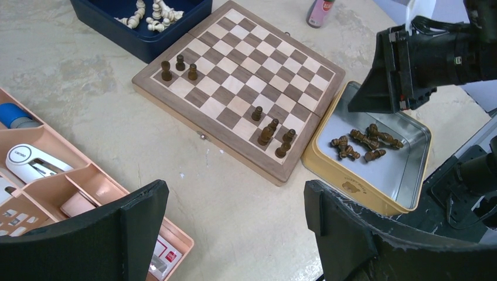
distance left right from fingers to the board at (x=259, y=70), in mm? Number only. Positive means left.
-22
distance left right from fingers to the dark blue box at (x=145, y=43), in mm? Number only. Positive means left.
161
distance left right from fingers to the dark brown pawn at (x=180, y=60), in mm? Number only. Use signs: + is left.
106
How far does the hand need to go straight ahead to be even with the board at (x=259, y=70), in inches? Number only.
12.8
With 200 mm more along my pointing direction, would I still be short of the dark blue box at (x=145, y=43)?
yes
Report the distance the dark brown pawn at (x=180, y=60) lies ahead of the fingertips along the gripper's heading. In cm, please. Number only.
28.4
